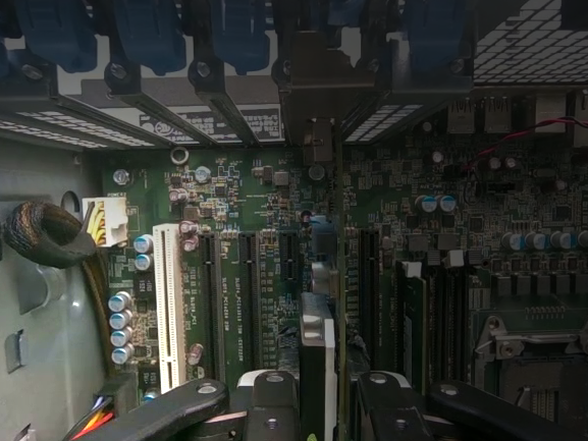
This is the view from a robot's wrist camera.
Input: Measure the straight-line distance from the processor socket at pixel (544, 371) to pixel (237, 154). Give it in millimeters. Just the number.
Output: 200
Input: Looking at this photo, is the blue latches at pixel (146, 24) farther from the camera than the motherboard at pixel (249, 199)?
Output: no
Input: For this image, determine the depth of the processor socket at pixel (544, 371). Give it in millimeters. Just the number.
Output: 211
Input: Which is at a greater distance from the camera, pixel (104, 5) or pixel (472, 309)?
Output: pixel (472, 309)
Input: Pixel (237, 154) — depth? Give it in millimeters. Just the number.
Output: 206
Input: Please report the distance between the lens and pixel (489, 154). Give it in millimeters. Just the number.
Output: 200
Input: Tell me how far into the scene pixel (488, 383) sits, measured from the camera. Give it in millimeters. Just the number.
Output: 212
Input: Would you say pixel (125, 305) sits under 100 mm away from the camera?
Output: no
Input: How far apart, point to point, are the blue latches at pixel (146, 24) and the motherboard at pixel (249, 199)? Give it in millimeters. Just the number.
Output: 130
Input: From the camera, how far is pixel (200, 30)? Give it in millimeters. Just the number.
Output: 91
